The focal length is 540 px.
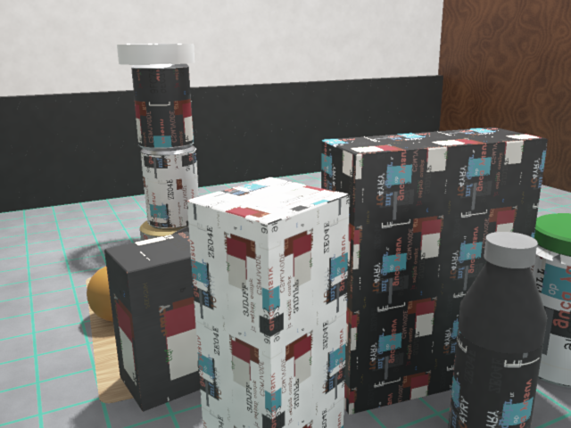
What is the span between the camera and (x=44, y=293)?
63.9 cm

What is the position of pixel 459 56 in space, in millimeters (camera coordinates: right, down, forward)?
(396, -359, 1231)

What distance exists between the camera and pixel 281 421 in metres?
0.330

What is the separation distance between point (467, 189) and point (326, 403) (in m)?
0.184

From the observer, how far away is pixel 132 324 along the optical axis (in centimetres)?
40.8

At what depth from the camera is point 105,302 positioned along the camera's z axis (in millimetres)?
543

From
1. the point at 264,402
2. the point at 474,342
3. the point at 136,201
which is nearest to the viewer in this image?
the point at 264,402

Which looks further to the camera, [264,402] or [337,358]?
[337,358]

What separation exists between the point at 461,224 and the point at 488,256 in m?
0.071

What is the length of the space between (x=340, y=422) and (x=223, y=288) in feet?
0.468

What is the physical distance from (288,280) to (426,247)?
0.141m

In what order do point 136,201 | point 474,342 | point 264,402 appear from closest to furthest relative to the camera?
1. point 264,402
2. point 474,342
3. point 136,201

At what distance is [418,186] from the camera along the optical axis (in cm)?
38.5

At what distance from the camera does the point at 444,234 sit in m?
0.405

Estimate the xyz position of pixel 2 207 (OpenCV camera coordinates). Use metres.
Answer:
(-0.494, -0.012, 0.942)

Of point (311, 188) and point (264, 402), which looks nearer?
point (264, 402)

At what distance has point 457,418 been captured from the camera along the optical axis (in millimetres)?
371

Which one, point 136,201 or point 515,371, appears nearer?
point 515,371

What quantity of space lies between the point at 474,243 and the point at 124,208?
697 mm

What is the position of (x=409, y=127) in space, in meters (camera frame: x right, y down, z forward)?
(0.293, -0.204, 1.282)

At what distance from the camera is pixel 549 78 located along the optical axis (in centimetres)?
103.1

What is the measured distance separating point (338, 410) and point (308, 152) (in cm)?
84.6

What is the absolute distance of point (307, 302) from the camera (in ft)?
1.068
